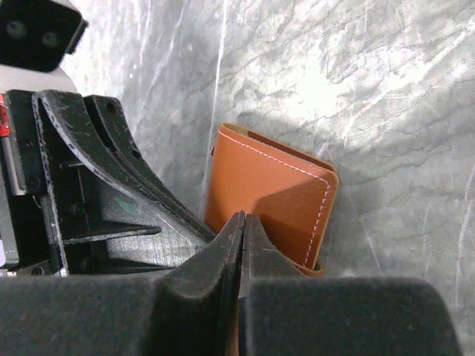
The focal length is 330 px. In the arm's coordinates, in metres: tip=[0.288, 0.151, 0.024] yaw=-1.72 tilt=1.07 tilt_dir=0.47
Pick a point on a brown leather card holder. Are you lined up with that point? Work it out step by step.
Brown leather card holder: at (273, 182)
Where the gripper would land, going straight down: (280, 214)
Gap right in the picture ~ 0.010 m (measured in the arm's xy plane; from this camera angle, the point appears left of the landing spot)
Gap up in the picture ~ 0.017 m
Picture right, in the arm's axes = (cos(yaw), sin(yaw)) = (cos(-1.72), sin(-1.72)) = (-0.149, -0.989)
Picture up, in the arm's axes = (-sin(yaw), cos(yaw)) = (0.989, -0.149)
Move = gap right * picture right + gap up * picture up = 0.010 * (-0.149, -0.989) + 0.017 * (0.989, -0.149) = (0.015, -0.012) m
New position = tip + move = (0.288, 0.151) + (0.015, -0.012) = (0.303, 0.139) m
Distance to move = sqrt(0.015**2 + (-0.012)**2) = 0.019 m
Lined up (within 0.02 m)? 0.019 < 0.02, so yes
